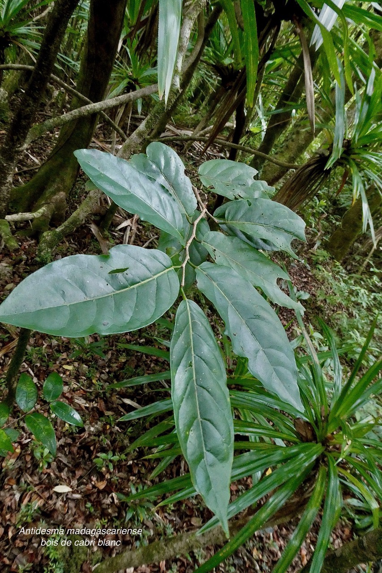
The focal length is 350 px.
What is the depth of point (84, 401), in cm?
129.6
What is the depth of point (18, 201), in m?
1.560
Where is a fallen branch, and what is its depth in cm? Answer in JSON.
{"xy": [228, 145], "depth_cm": 136.0}
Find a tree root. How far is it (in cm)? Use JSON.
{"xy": [66, 227], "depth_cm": 138.0}
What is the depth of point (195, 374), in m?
0.528
